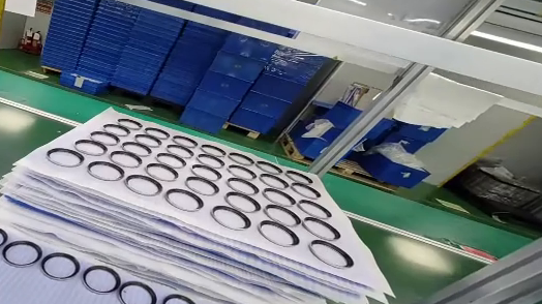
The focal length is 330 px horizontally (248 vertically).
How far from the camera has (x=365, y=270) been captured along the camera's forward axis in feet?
1.653

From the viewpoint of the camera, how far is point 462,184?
7.642 metres

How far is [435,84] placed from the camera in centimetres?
107.1

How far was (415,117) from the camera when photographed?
1.138m

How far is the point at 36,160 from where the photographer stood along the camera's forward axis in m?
0.367

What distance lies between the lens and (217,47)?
397.4cm

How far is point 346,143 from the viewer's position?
3.762 feet
